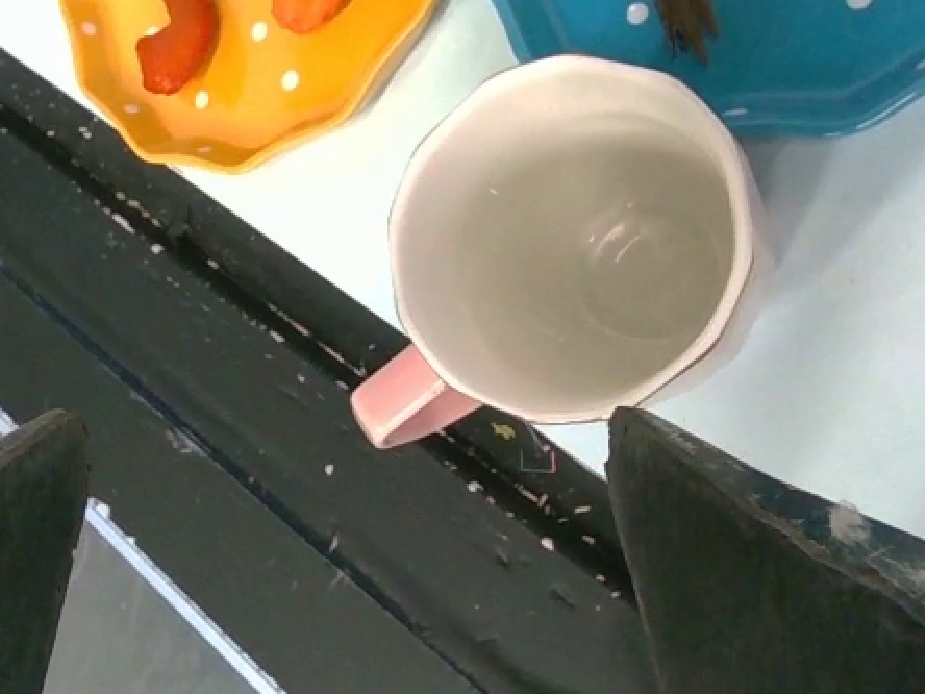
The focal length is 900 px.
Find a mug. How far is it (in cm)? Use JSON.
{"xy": [578, 251], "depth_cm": 29.2}
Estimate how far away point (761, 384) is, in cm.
28.0
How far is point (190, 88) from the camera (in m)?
0.387
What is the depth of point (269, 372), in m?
0.374
